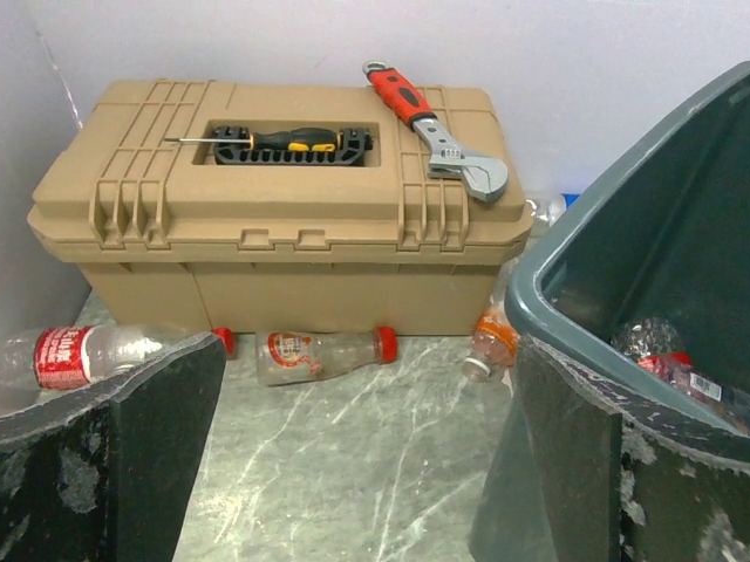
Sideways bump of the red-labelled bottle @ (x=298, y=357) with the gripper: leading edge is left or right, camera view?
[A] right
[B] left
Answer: B
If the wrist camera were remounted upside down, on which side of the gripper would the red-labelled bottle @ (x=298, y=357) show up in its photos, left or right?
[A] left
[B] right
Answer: B
